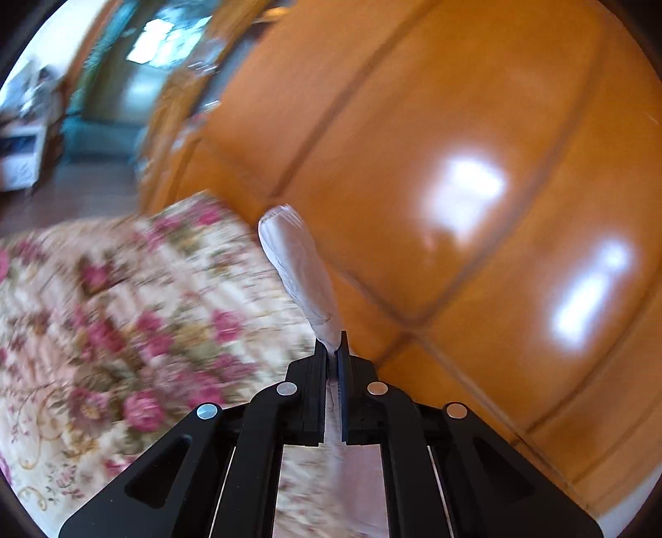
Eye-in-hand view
[request] Which would the camera see as farther away: the spot at [432, 166] or the spot at [356, 474]?
[reply] the spot at [432, 166]
[request] How far does the spot at [507, 204] lie from the point of view of this shot? No need to be exact.
[reply] 13 in
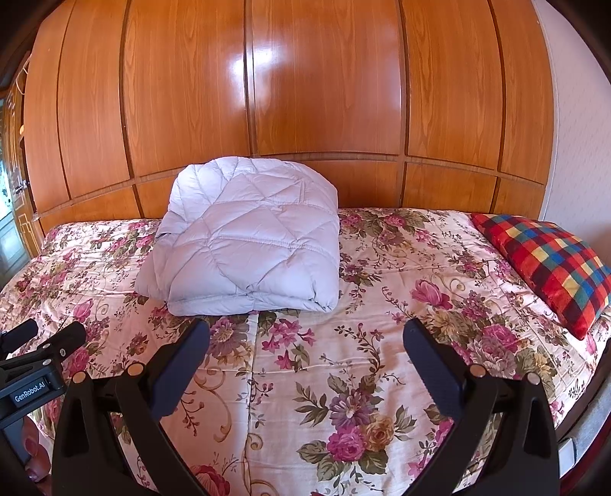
[request] Which would the camera see as farther away: the spot at [461, 207] or the spot at [400, 77]?
[reply] the spot at [461, 207]
[request] How far does the spot at [168, 109] lie from the point of view of this shot? No need to be exact.
[reply] 18 in
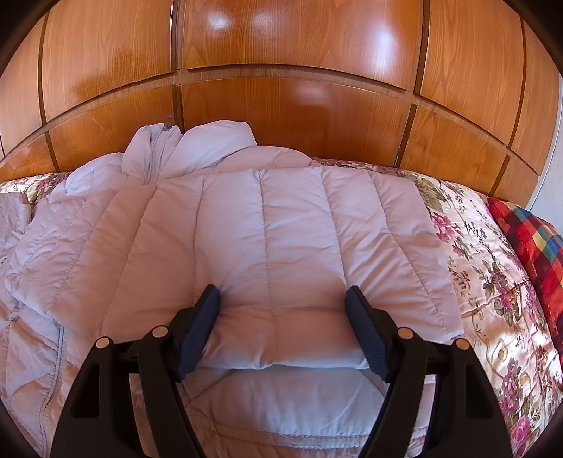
[request] Which would the camera see as farther away: the spot at [310, 353] or the spot at [222, 91]?
[reply] the spot at [222, 91]
[request] How far does the spot at [444, 100] lie from the point of view of this shot? No need to be exact.
[reply] 10 in
